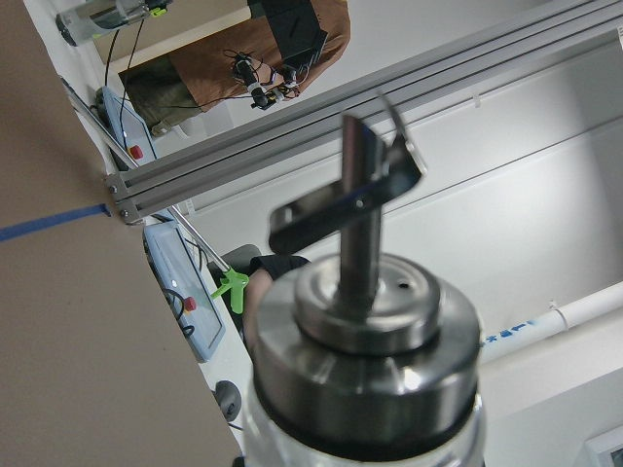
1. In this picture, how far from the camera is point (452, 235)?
approx. 103.7in
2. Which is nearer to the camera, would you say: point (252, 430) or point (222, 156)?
point (252, 430)
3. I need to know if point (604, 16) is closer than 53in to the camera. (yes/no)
yes
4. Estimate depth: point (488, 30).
approx. 22.5in
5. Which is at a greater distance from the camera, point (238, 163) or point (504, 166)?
point (504, 166)
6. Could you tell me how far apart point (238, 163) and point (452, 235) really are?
approx. 88.9in
